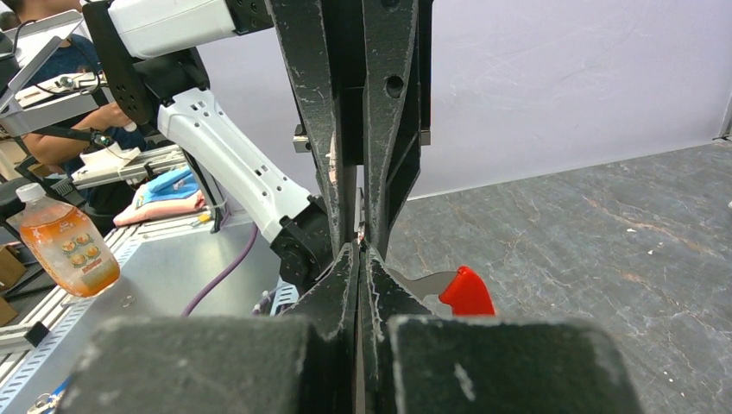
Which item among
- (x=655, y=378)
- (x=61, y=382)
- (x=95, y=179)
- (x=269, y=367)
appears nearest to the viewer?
(x=269, y=367)

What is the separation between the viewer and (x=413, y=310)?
0.081 metres

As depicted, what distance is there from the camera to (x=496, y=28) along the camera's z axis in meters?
0.618

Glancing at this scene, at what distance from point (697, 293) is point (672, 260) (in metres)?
0.054

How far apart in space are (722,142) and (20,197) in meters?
1.143

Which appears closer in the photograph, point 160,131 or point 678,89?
point 160,131

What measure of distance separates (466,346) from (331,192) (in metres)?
0.130

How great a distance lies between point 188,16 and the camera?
0.319 meters

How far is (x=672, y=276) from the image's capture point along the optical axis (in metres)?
0.432

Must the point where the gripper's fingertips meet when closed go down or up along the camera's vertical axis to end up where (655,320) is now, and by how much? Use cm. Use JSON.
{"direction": "down", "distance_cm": 10.2}

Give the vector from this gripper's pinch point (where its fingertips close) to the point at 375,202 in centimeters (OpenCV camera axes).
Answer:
(0.6, -1.9, 0.6)

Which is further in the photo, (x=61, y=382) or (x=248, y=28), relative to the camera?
(x=61, y=382)

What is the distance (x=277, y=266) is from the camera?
0.611m

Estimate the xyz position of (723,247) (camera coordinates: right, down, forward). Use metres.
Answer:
(0.439, 0.048, 0.453)

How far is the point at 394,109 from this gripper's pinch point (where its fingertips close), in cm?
6.0

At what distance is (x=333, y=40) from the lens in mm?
156

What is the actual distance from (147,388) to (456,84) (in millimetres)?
703

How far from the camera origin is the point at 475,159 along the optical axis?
74.4cm

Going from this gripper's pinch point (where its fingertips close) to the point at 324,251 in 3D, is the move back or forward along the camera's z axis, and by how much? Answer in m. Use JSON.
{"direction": "forward", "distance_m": 0.268}

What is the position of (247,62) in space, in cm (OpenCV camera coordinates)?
(-20.3, -25.3, 64.4)

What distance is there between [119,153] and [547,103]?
1.233 meters

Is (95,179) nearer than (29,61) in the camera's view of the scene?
No

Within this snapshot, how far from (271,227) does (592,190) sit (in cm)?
51.2

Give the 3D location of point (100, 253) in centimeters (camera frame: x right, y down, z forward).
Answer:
(-44.7, 7.6, 62.7)

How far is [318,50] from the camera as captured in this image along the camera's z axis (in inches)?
5.99

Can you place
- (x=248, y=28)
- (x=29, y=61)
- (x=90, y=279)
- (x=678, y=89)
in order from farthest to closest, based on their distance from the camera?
(x=678, y=89)
(x=90, y=279)
(x=29, y=61)
(x=248, y=28)

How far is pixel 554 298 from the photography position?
0.441 meters
